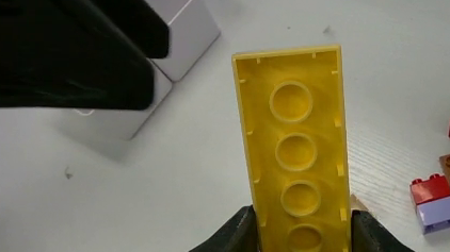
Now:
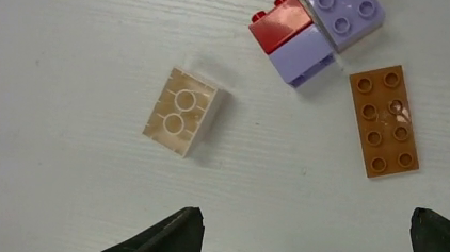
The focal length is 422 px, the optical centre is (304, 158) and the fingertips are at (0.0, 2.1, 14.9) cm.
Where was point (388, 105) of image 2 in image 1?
out of view
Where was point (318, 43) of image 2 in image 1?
out of view
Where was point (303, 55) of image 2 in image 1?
[438, 213]
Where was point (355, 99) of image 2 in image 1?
out of view
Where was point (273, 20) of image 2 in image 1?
[426, 186]
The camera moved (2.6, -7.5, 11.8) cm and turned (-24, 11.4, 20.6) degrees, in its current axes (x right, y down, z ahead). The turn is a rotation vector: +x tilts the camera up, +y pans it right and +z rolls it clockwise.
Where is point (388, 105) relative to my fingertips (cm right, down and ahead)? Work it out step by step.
In image 1: out of view, so can't triangulate
Depth ≈ 24.4 cm
Right of the camera = (x − centre x) × depth / focal length = (388 − 304) × 24.4 / 422 = 4.9 cm
Down from the camera = (y − centre y) × depth / focal length = (105 − 158) × 24.4 / 422 = -3.1 cm
From the fingertips = (right, down, depth) − fingertips = (4.9, -3.1, 24.4) − (0.0, 2.1, 14.9) = (4.9, -5.2, 9.5) cm
Between the fingers? no
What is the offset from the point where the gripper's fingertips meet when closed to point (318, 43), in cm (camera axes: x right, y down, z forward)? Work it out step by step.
In image 1: out of view, so can't triangulate
Depth ≈ 22.7 cm
Right of the camera = (x − centre x) × depth / focal length = (318 − 304) × 22.7 / 422 = 0.8 cm
Down from the camera = (y − centre y) × depth / focal length = (43 − 158) × 22.7 / 422 = -6.2 cm
From the fingertips = (right, down, depth) − fingertips = (0.8, -6.2, 22.7) − (0.0, 2.1, 14.9) = (0.8, -8.3, 7.8) cm
Between the fingers? no
